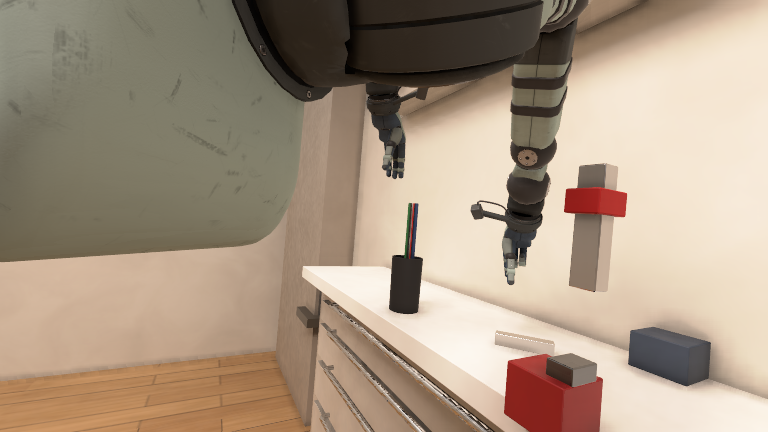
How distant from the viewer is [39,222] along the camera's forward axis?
10.4 centimetres

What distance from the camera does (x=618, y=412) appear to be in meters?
0.408

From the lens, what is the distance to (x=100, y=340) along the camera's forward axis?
2.179m

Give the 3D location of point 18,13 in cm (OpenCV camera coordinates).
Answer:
(-9.8, -5.4, 8.8)

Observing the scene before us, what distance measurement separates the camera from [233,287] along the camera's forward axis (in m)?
2.548

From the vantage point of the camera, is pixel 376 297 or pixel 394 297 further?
pixel 376 297

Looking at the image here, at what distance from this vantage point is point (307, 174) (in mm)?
2139

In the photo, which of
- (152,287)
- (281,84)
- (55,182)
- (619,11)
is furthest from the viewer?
(152,287)

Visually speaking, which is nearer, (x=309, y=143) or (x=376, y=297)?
(x=376, y=297)

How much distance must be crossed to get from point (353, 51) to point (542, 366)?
38.5 centimetres

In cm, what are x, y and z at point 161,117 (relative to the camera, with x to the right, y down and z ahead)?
(-7.9, -3.5, 11.6)

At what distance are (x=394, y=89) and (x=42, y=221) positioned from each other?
0.557m

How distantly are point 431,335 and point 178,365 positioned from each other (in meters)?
2.444

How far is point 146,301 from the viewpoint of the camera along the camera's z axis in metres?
2.291

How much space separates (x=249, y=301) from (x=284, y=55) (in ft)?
9.022

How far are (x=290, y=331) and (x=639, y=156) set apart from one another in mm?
2134

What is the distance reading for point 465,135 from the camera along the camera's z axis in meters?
1.104

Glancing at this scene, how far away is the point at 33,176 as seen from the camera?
0.094 m

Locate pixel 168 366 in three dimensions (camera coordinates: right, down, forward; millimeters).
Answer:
(-1515, 1058, 2306)

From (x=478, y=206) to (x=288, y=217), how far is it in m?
2.169

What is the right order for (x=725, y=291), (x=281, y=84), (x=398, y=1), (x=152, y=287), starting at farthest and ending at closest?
(x=152, y=287), (x=725, y=291), (x=281, y=84), (x=398, y=1)

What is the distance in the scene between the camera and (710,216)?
0.547m

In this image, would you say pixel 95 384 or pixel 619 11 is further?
pixel 95 384
